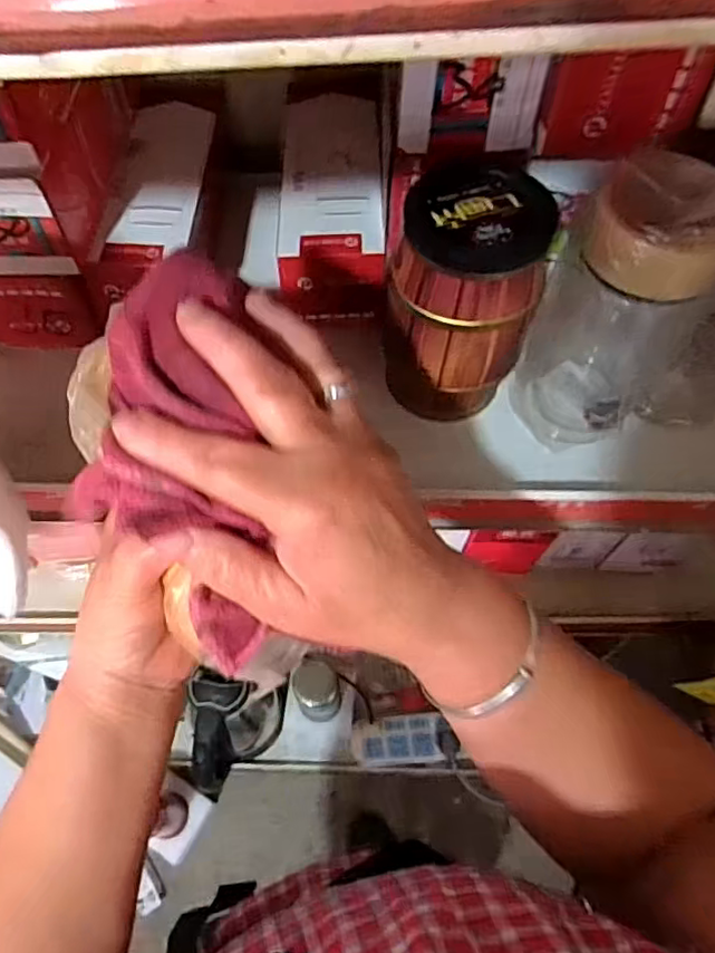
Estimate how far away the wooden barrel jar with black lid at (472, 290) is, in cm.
38.2
